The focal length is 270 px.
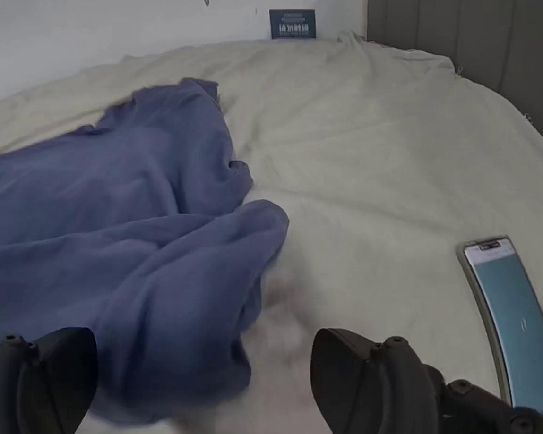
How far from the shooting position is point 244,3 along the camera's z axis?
2.496ft

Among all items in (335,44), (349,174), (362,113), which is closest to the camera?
(349,174)

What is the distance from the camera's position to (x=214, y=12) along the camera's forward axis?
2.498 ft

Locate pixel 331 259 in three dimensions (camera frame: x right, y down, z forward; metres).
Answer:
(0.043, 0.030, 0.191)

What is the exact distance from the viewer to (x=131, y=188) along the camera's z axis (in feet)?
0.66

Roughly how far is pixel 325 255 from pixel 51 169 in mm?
298

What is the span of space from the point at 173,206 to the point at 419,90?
434mm

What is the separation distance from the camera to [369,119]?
12.74 inches

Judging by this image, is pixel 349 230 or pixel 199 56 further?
pixel 199 56

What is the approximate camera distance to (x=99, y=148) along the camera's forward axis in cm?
25.8

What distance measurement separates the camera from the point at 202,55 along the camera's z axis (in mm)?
627

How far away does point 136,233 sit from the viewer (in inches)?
7.51

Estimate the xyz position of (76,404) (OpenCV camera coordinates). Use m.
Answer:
(-0.073, 0.079, 0.071)

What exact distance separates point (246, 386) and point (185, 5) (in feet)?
3.46

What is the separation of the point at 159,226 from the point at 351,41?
0.77 metres

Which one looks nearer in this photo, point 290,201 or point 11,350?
point 11,350

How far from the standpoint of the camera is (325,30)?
880 mm

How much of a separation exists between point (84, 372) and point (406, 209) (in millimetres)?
256

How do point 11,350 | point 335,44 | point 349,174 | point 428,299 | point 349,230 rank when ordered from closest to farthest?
point 11,350, point 428,299, point 349,230, point 349,174, point 335,44

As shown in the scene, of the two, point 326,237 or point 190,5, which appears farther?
point 190,5

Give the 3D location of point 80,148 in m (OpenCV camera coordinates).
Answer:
(-0.232, -0.086, 0.264)

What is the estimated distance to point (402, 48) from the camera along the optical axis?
0.64 metres

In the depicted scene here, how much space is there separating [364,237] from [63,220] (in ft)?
0.83
